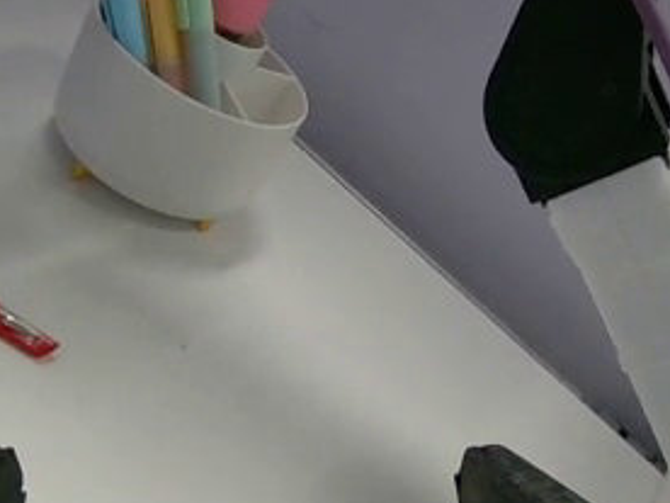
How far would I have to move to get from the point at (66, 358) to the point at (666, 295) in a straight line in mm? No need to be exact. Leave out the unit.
285
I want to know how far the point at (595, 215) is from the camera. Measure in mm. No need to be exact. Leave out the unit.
415
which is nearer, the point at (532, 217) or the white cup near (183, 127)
white cup near (183, 127)
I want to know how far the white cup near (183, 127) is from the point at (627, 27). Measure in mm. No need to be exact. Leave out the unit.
271
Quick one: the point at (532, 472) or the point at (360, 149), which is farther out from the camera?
point at (360, 149)
